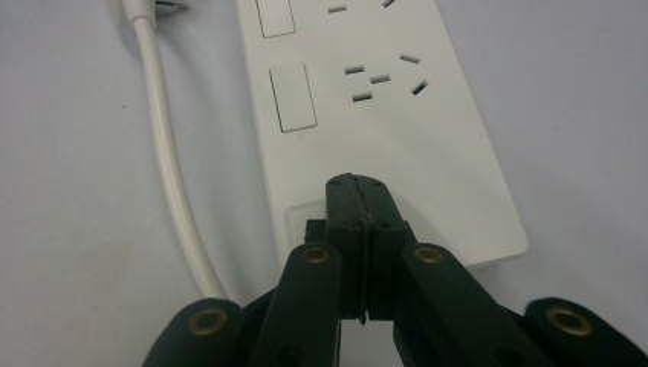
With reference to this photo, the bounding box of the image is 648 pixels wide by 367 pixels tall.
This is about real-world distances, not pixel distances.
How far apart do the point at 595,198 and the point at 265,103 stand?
143 millimetres

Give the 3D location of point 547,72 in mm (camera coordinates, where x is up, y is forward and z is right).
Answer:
(53, 159, 108)

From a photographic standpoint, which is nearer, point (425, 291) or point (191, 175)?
point (425, 291)

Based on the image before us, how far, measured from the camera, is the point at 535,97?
0.508 feet

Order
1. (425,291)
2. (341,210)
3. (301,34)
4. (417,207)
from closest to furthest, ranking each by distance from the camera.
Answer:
1. (425,291)
2. (341,210)
3. (417,207)
4. (301,34)

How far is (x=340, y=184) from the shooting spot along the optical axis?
0.096 m

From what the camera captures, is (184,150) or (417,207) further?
(184,150)

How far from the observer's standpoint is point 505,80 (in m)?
0.158

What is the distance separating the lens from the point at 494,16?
0.169 meters

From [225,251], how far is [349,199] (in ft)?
0.236

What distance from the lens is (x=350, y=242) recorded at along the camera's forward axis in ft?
0.252

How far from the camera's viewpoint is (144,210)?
0.141 metres

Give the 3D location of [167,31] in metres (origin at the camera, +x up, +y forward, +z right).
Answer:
(0.078, 0.169, -0.080)

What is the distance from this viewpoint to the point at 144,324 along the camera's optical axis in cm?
12.8

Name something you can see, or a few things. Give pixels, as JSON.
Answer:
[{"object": "white cord", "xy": [170, 172]}]

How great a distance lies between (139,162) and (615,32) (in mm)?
237

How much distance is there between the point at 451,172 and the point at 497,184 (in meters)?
0.016

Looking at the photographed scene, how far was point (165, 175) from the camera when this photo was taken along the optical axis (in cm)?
11.7
